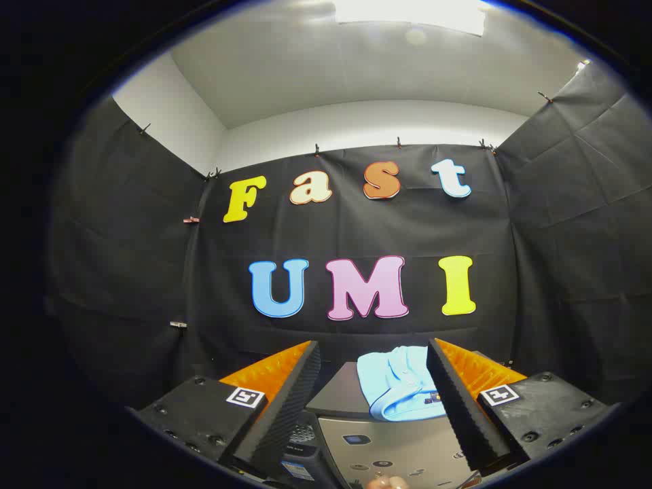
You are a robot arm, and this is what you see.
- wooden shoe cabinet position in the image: not in this picture
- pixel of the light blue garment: (399,380)
